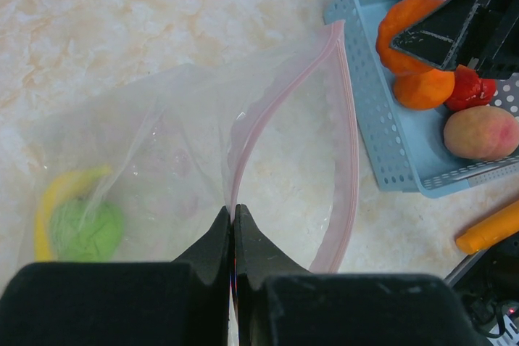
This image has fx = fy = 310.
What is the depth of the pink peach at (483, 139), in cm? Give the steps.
True span ≈ 7.1 cm
Opposite edges: (483, 105), (483, 160)
Apparent span = 160 - 105 = 55 px
Distance from the camera = focal length * true span / apparent span = 310 * 7.1 / 55 = 40.0 cm
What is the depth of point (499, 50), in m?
0.254
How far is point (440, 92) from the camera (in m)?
0.399
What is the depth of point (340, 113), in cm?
43.0
